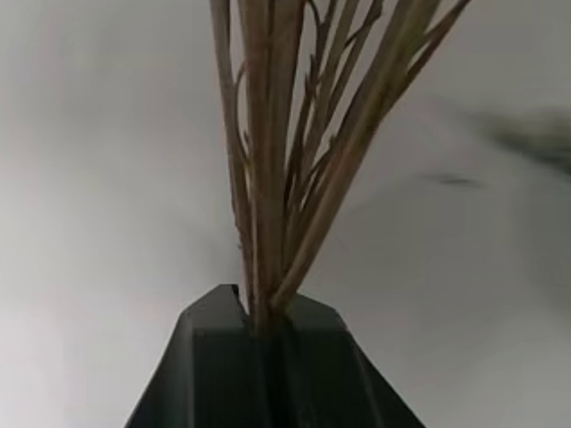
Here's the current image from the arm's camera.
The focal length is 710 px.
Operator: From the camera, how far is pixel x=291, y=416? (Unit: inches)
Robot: 2.8 in
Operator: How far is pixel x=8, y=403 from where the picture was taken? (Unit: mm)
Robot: 115 mm
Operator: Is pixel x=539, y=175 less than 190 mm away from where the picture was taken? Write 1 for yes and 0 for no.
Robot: 1
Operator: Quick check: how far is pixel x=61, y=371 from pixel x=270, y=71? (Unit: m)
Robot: 0.066 m
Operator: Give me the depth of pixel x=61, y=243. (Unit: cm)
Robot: 11.2 cm
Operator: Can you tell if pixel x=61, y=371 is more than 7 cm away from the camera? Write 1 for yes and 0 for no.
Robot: 1
